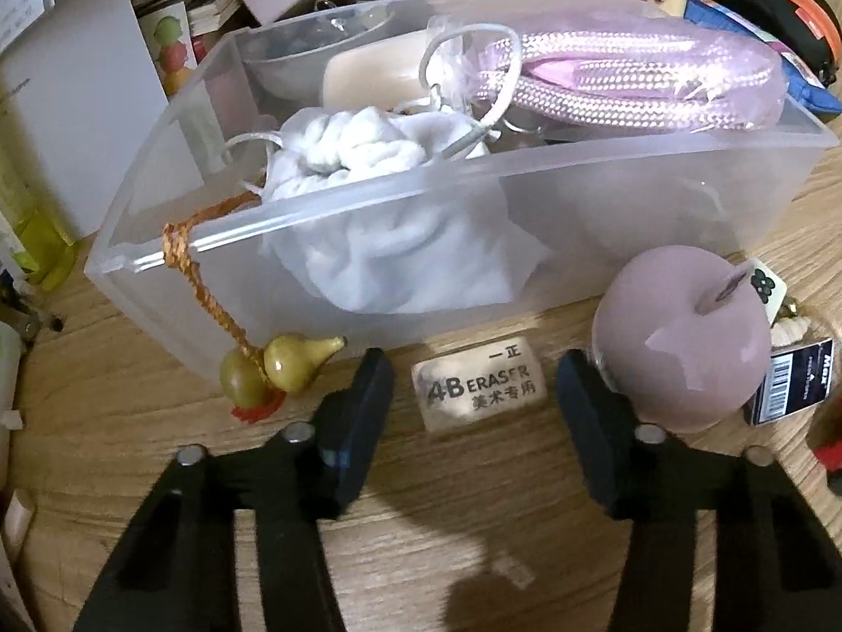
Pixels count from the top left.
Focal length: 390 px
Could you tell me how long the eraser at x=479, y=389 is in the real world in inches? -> 1.6 in
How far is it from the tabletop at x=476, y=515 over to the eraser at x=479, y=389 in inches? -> 1.6 in
